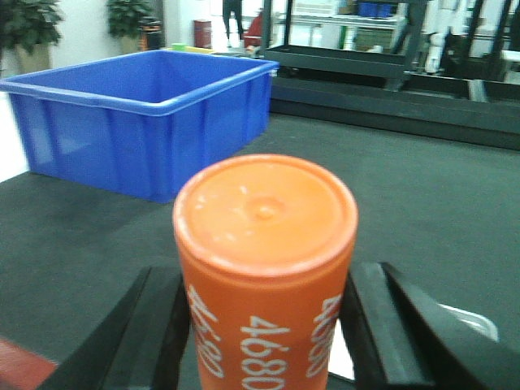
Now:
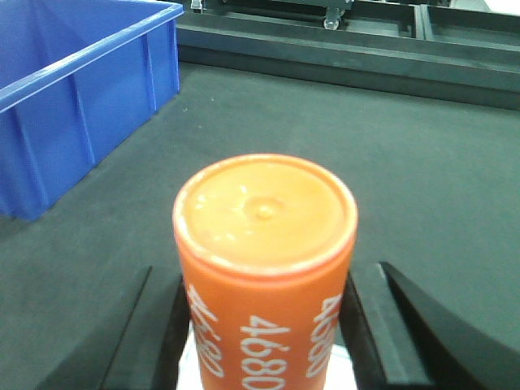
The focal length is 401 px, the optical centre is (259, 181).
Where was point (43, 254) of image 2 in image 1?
hidden
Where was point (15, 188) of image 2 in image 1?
[158, 175]
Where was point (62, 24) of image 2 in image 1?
[179, 77]
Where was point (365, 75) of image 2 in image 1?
[425, 124]
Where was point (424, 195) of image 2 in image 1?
[480, 212]
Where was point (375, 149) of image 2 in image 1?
[436, 178]
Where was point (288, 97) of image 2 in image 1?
[356, 139]
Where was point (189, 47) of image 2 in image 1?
[273, 99]
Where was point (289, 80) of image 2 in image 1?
[357, 127]
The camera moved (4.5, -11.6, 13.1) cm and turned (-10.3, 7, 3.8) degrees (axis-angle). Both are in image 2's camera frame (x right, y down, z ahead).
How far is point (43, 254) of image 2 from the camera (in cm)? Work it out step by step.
In image 1: hidden, so can't triangulate
Estimated depth: about 46.8 cm
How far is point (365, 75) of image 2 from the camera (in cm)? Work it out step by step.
In image 1: (425, 124)
Lens distortion: small
Corrected for the turn = (425, 124) rotated by (10.3, -7, -3.8) degrees = (370, 42)
Shift in y = 42 - 75 = -33 px
Pixels from centre = 42 - 181 = -139 px
Depth = (focal length * move down - pixels from centre * move ahead) / shift = (401 * (-11.6) - (-139) * 13.1) / (-33) = (-4651.6 - (-1820.9)) / (-33) = -2830.7 / (-33) = 85.8 cm
